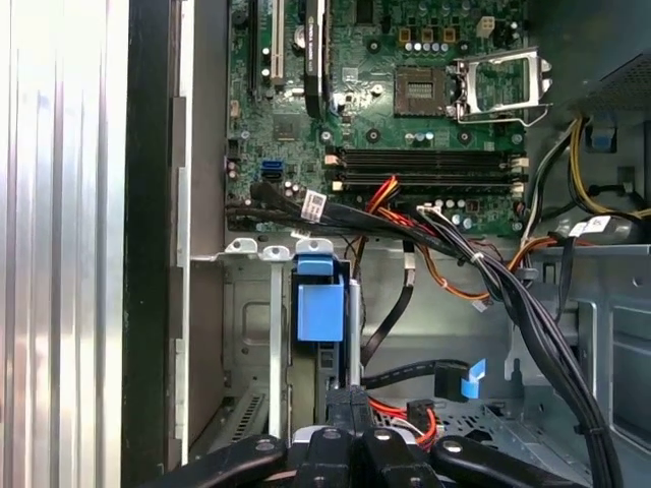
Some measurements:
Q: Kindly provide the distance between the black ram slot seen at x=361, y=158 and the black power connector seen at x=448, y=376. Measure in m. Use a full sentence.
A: The 3D distance between the black ram slot seen at x=361, y=158 and the black power connector seen at x=448, y=376 comes to 0.203 meters.
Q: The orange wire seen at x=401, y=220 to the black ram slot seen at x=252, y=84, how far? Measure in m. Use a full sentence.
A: Taking depth into account, the orange wire seen at x=401, y=220 and the black ram slot seen at x=252, y=84 are 0.164 meters apart.
